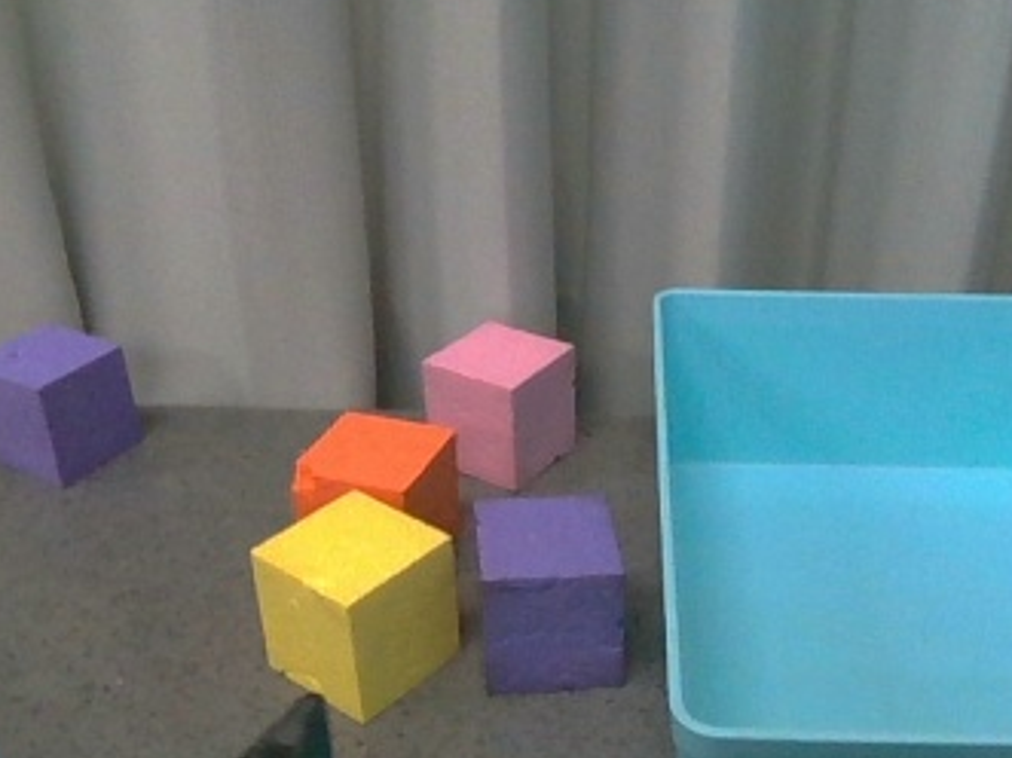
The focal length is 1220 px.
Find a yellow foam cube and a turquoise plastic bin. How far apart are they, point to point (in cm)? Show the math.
Yellow foam cube: at (356, 579), depth ~ 47.5 cm
Turquoise plastic bin: at (946, 508), depth ~ 62.9 cm
Difference across the image ~ 28.0 cm
Depth difference = 62.9 - 47.5 = 15.4 cm
Straight-line distance = sqrt(difference across the image**2 + depth difference**2) = sqrt(28.0**2 + 15.4**2) = 32.0 cm
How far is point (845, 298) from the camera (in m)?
0.629
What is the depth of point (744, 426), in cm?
66.4
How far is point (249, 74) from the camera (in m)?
0.631
